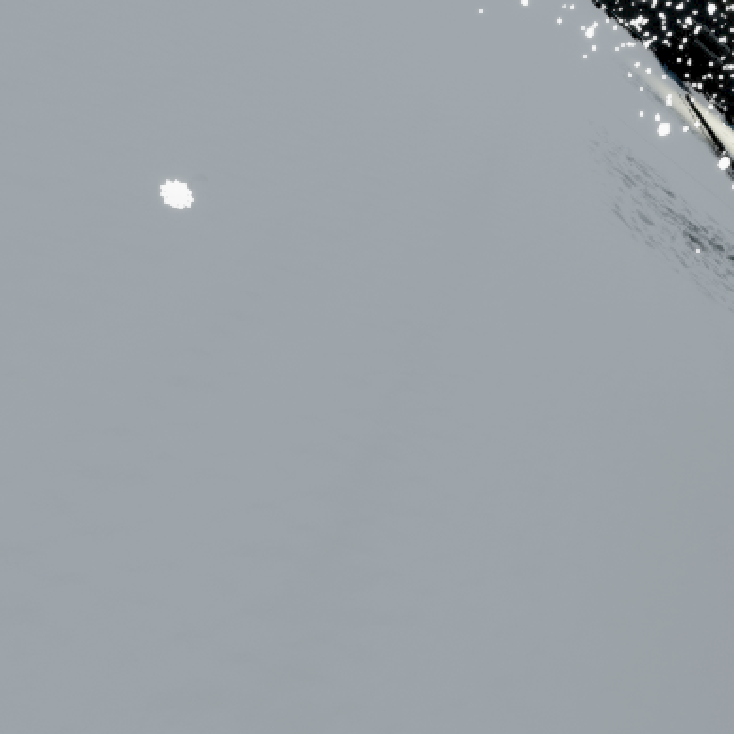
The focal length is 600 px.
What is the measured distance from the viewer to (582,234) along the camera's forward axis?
7.58 meters

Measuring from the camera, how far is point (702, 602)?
3.56 meters

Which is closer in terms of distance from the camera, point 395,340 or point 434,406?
point 434,406

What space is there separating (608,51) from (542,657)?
30.2 metres

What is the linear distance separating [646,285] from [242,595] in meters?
6.88

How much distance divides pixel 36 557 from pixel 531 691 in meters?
2.06

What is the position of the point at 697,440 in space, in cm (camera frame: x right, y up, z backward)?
(305, -68, -519)

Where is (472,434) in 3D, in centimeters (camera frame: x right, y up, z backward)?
(67, -43, -367)

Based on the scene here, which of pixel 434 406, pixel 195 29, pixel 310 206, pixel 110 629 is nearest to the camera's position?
pixel 110 629

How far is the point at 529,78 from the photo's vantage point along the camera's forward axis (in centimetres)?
1285

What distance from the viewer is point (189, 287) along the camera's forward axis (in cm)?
343

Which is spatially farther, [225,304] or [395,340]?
[395,340]

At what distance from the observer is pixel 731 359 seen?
7283mm

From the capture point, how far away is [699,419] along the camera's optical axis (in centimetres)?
551

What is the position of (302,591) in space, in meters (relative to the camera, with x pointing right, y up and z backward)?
(-0.26, -0.93, -2.44)

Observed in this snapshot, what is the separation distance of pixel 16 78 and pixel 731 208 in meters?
17.2

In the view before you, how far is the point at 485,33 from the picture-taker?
44.7ft

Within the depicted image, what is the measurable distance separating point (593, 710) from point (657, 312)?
5.55 m

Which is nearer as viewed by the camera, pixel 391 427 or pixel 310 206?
pixel 391 427

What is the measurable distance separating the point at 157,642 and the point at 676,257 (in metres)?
9.55

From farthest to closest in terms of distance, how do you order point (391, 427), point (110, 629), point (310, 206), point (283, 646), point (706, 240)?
1. point (706, 240)
2. point (310, 206)
3. point (391, 427)
4. point (283, 646)
5. point (110, 629)

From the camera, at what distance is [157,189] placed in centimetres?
394

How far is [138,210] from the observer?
3.71 m
